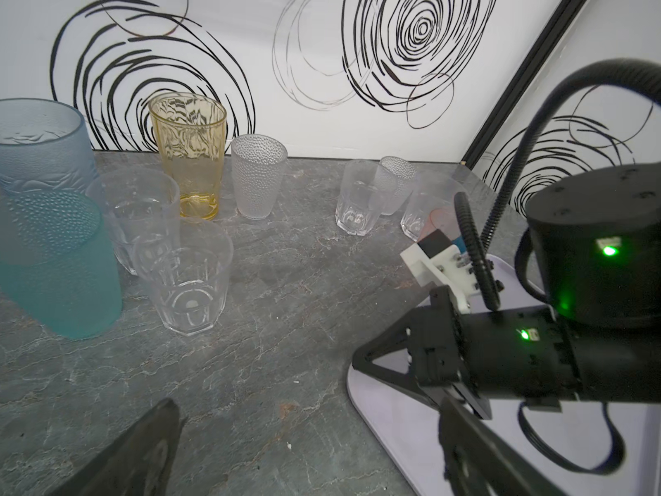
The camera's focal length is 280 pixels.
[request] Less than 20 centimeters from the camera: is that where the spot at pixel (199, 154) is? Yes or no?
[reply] no
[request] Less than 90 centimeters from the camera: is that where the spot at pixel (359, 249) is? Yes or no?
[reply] yes
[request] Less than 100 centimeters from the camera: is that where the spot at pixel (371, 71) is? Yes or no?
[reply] yes
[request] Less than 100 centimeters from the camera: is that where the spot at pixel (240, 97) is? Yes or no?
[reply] yes
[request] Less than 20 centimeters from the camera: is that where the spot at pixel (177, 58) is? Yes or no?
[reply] no
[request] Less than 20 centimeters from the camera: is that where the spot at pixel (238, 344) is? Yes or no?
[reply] no
